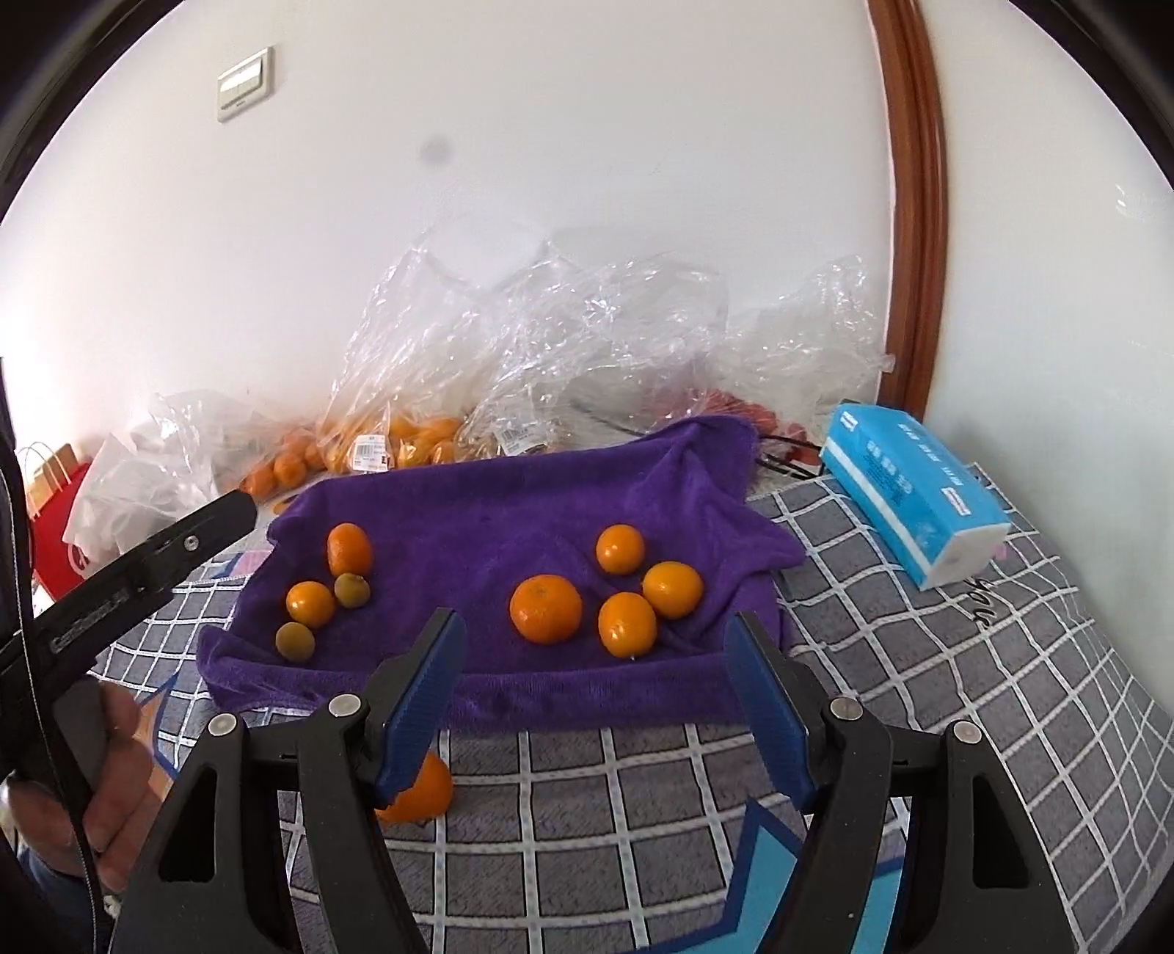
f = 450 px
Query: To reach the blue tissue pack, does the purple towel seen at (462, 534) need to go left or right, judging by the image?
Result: Right
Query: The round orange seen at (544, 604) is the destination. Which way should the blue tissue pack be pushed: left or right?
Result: Left
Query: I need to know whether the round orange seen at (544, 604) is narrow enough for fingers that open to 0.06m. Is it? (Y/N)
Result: Y
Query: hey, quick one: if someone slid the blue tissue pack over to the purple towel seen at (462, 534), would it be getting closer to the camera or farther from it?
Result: Farther
